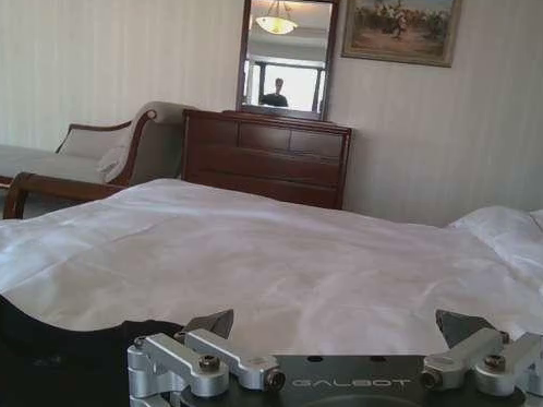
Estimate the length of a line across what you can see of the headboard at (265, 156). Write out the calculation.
True span ≈ 112.4 cm
Edges: (185, 146), (346, 167)
Span in pixels = √((346 - 185)² + (167 - 146)²) = 162 px
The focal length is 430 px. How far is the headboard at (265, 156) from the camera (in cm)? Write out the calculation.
Depth = focal length × true span / span in pixels = 430 × 112.4 / 162 = 298.3 cm
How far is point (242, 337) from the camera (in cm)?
52.1
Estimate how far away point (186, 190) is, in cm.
130.5
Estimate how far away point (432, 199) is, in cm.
325.3
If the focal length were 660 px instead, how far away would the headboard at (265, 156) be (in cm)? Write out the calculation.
Depth = focal length × true span / span in pixels = 660 × 112.4 / 162 = 457.9 cm
